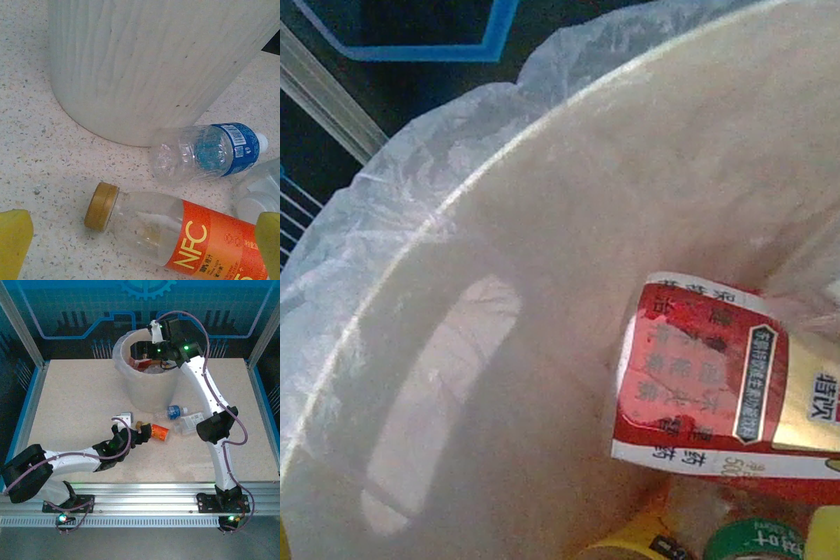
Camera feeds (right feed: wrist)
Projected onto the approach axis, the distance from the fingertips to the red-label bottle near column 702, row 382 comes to 7cm.
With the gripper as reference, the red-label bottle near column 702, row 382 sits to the right.
